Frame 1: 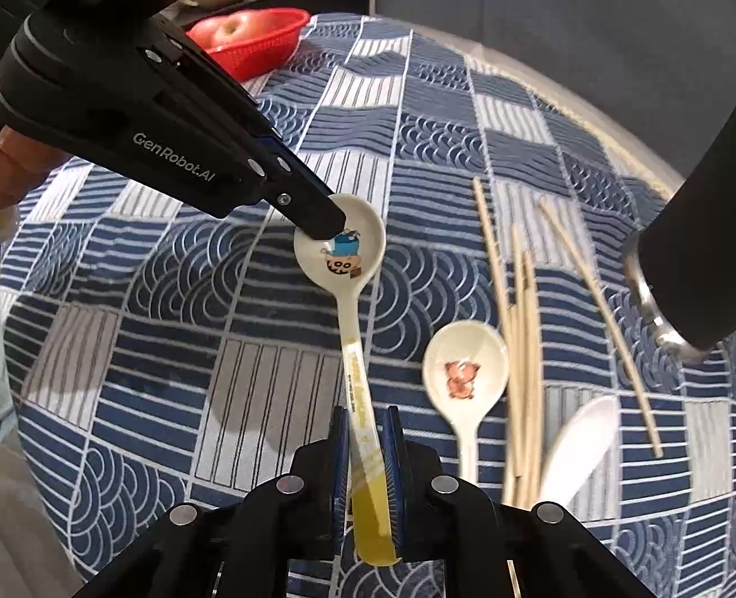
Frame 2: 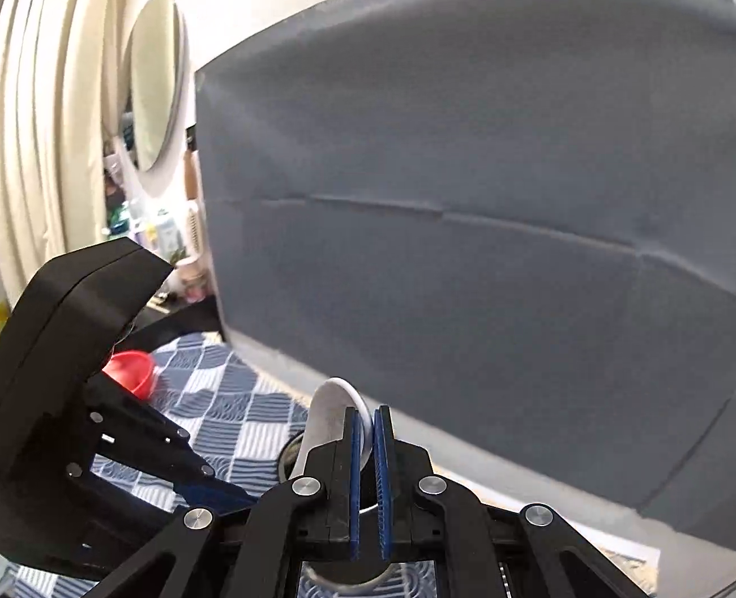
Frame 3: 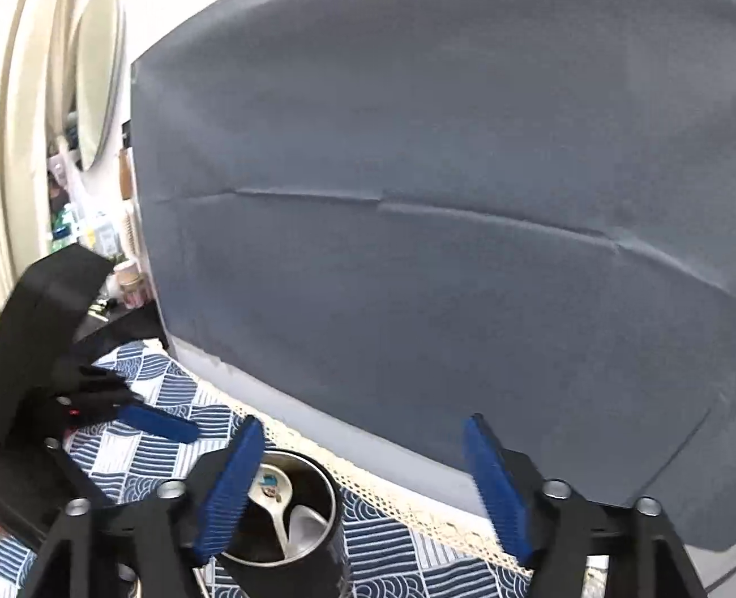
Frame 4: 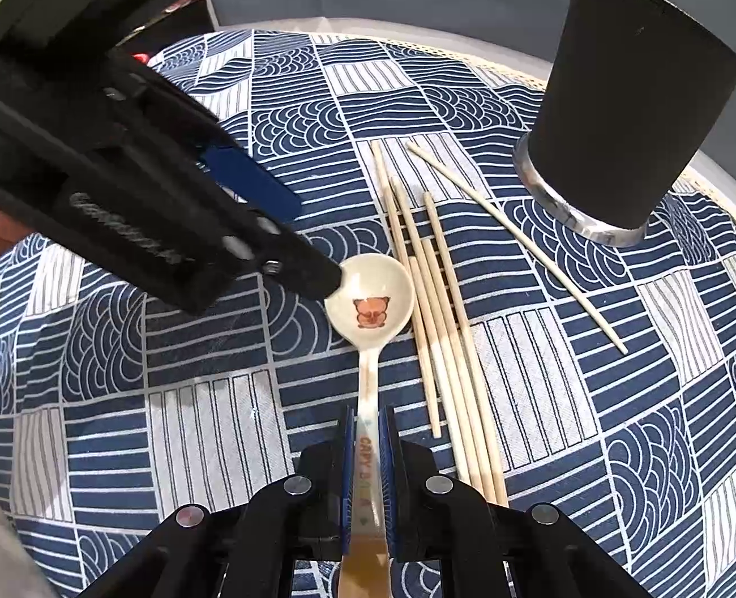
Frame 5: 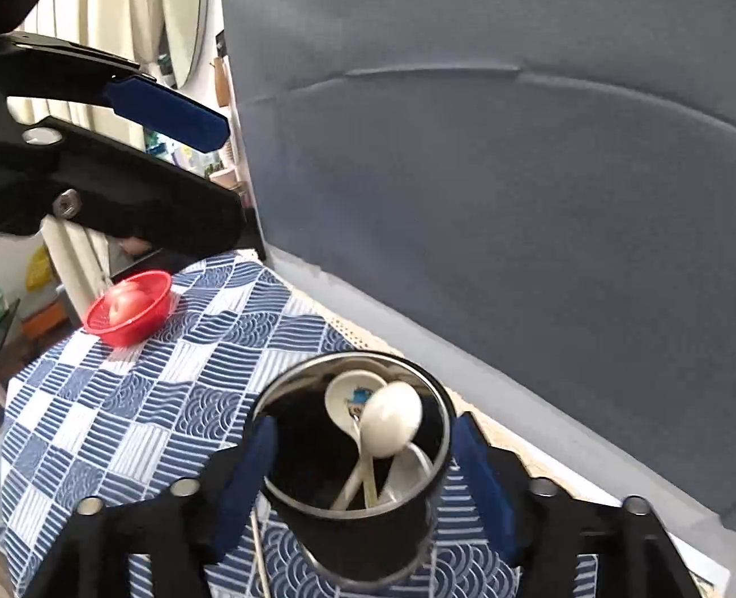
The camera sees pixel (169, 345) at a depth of 456 millimeters.
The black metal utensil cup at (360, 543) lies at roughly 135 millimeters from the camera.
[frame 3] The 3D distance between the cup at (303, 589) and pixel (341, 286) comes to 296 millimeters.
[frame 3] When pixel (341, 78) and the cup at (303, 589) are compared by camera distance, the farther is pixel (341, 78).
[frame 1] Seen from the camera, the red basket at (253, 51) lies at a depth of 272 millimeters.
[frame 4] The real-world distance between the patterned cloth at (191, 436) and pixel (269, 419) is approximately 42 millimeters.
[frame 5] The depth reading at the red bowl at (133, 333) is 447 millimeters.
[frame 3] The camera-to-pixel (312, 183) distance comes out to 349 millimeters.
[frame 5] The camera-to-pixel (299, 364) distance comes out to 193 millimeters.
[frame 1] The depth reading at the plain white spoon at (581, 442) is 144 millimeters.
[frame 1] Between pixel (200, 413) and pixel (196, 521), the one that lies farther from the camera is pixel (200, 413).
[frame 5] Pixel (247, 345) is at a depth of 452 millimeters.
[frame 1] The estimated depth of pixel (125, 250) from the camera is 196 millimeters.
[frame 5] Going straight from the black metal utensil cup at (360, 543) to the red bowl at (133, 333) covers 478 millimeters.
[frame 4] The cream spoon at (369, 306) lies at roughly 157 millimeters from the camera.
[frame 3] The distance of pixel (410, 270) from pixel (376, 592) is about 322 millimeters.
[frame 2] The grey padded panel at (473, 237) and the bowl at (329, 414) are 266 millimeters apart.
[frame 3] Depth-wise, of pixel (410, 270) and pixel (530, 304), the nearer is pixel (530, 304).
